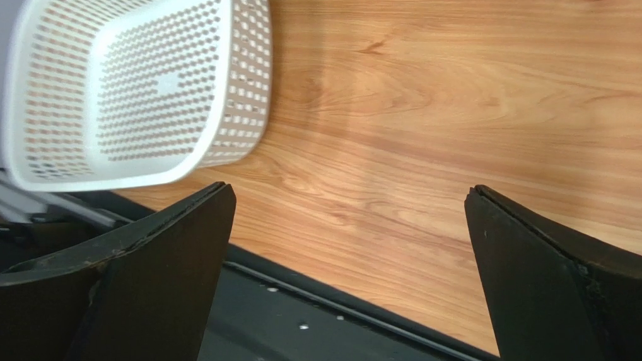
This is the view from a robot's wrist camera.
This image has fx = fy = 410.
[request] Could you estimate how far the white lattice plastic basket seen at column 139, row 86 is from the camera?
a) 2.0 inches
b) 9.1 inches
c) 19.4 inches
d) 4.2 inches
[reply] c)
[request] The gripper needs to line up with the white lattice plastic basket; what side-to-side move does that take?
a) left 10.0 inches
b) right 10.0 inches
[reply] a)
